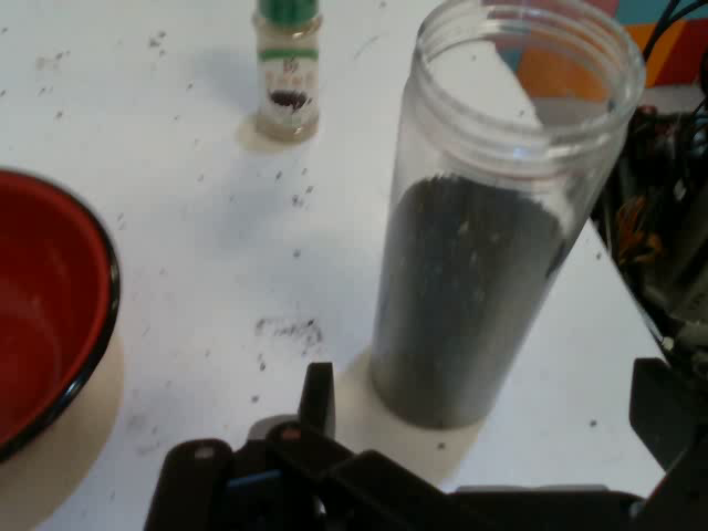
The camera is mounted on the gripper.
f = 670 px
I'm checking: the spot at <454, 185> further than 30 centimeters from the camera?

No

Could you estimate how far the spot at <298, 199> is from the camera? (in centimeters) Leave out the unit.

38.3

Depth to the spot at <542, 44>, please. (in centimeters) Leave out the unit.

20.1

